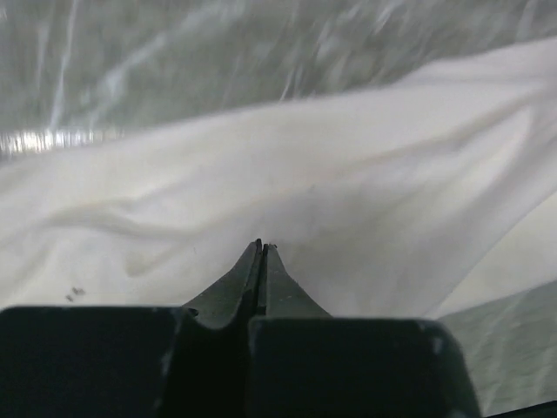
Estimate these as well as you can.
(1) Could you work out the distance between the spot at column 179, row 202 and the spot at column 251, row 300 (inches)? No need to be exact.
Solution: The distance is about 5 in.
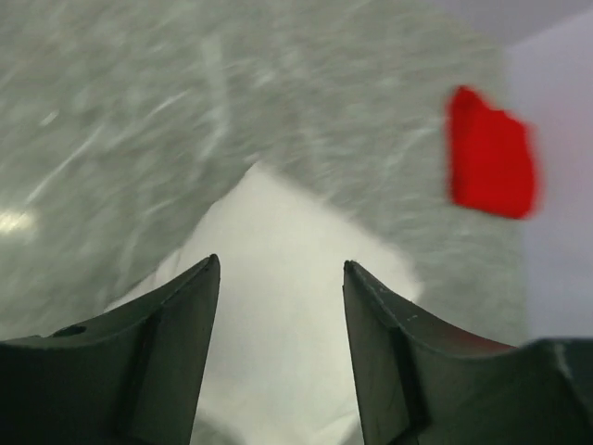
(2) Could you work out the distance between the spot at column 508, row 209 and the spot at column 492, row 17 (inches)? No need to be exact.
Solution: The distance is about 14 in.
